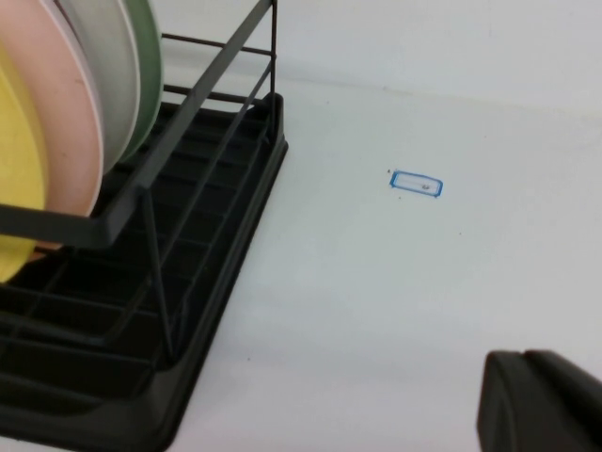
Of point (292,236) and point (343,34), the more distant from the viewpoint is point (343,34).
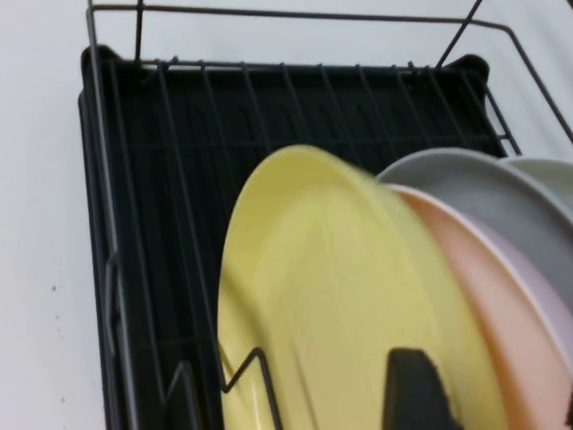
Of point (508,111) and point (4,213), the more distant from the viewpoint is point (508,111).
